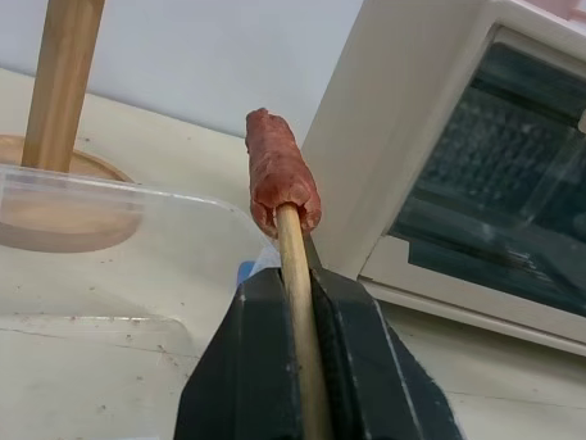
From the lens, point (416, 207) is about 290 mm away.
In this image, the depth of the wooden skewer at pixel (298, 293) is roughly 85 mm.
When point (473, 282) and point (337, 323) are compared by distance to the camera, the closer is point (337, 323).
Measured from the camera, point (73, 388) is 196 mm away.
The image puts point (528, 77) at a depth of 265 mm.
